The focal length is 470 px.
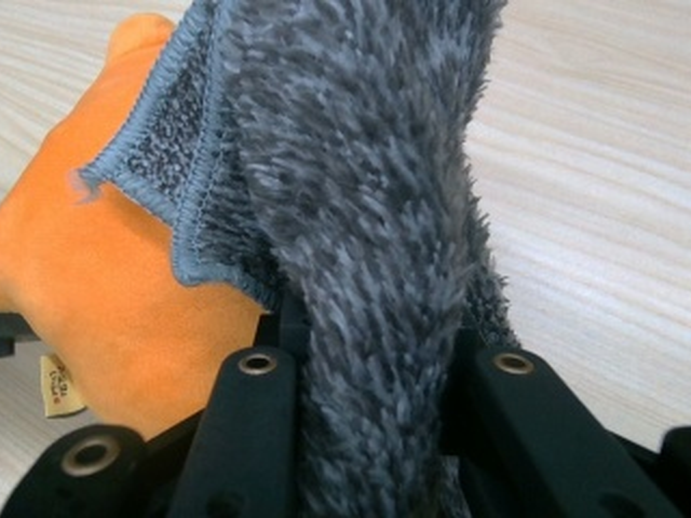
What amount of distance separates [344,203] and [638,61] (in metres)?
0.24

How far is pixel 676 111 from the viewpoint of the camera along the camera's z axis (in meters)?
0.23

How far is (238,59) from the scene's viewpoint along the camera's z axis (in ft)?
0.25

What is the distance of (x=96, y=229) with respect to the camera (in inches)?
3.87

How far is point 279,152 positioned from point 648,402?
17.6 cm

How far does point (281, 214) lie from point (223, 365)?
0.03m

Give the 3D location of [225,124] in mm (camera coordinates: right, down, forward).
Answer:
(-22, -24, 84)

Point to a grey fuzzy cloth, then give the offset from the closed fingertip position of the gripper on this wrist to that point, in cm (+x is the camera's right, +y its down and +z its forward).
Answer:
(348,162), offset (-0.2, -2.1, -4.0)

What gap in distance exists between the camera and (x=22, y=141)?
244mm

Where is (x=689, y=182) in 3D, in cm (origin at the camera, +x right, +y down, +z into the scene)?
(15.1, -3.4, 21.4)

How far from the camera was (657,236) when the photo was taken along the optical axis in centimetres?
20.5

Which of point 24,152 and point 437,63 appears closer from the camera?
point 437,63

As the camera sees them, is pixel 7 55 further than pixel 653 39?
Yes

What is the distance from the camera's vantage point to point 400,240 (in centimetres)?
7.2

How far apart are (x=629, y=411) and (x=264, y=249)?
16.3 centimetres

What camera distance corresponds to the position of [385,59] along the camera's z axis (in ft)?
0.24

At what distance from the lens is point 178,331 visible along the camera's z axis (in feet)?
0.31

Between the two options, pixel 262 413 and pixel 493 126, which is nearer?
pixel 262 413
